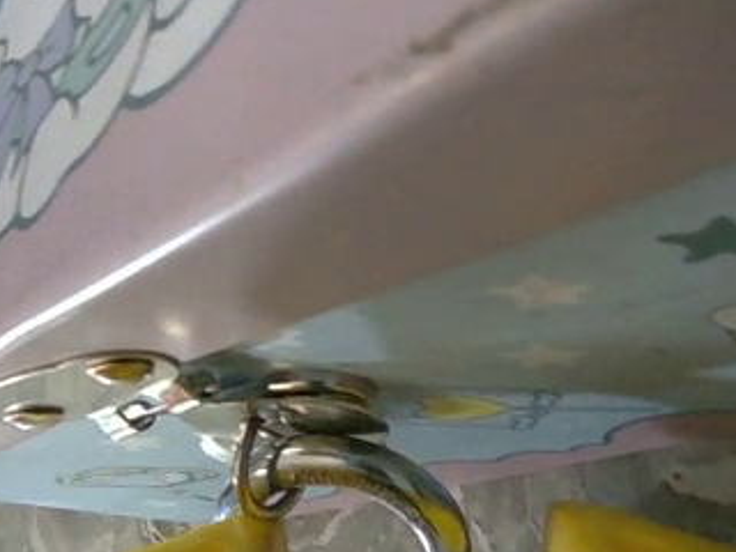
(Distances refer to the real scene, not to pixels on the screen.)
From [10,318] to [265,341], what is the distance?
2.2cm

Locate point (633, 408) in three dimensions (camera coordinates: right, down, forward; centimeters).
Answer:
(2.6, 1.3, 8.9)

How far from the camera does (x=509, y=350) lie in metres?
0.07

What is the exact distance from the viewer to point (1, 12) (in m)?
0.10

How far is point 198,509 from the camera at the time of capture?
0.15 metres

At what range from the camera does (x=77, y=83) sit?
0.08m

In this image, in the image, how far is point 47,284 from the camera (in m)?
0.07

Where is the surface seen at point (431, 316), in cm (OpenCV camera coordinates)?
(0.5, 0.3, 6.8)

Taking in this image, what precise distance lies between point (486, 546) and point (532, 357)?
0.05m

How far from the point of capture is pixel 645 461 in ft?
0.35

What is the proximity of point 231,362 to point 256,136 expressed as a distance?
3.1 centimetres

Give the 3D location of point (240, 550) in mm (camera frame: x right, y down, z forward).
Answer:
(-11, 24, 82)

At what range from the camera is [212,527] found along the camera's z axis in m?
0.09

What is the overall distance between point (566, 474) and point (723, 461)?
0.02m

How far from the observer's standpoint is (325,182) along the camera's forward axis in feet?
0.17

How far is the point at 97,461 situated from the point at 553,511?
6.0 cm

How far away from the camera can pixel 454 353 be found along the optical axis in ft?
0.25

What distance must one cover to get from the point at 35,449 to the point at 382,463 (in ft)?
0.16
